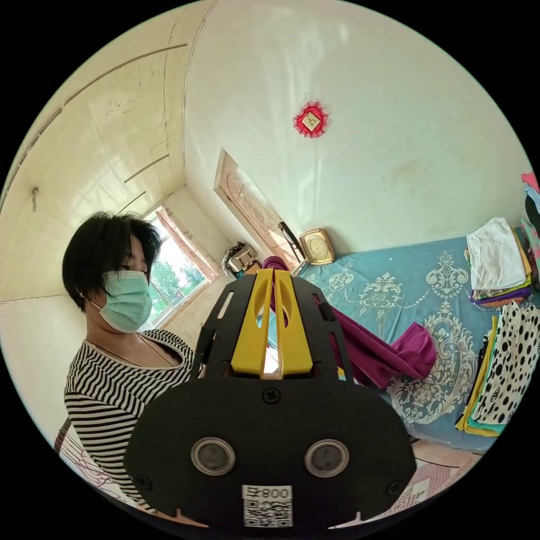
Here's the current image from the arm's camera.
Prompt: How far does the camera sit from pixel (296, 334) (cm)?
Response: Close to 7.2cm.

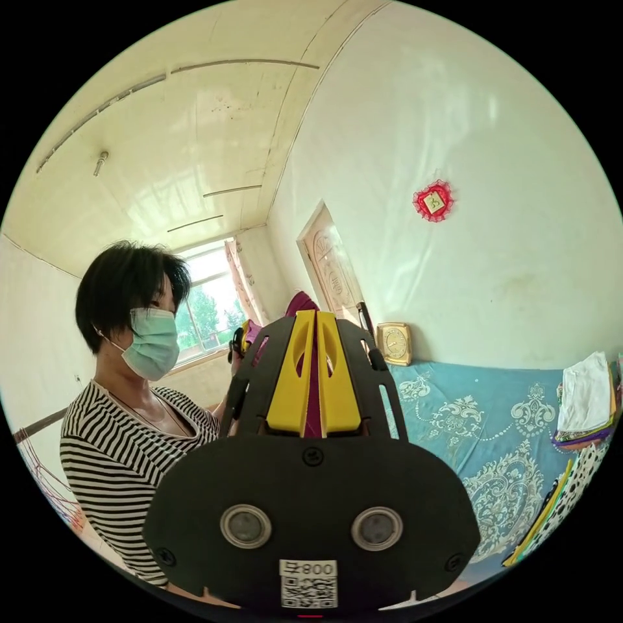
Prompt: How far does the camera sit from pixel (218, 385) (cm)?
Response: Close to 363.4cm.

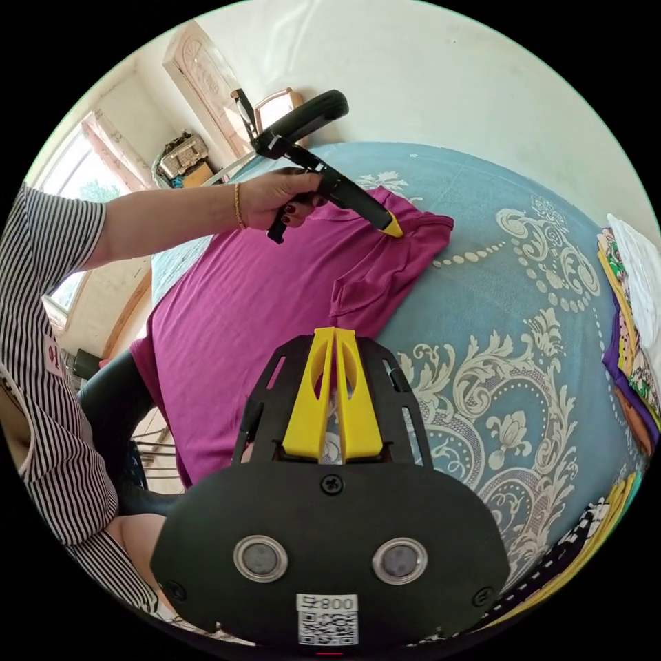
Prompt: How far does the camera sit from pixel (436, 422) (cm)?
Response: Close to 17.5cm.

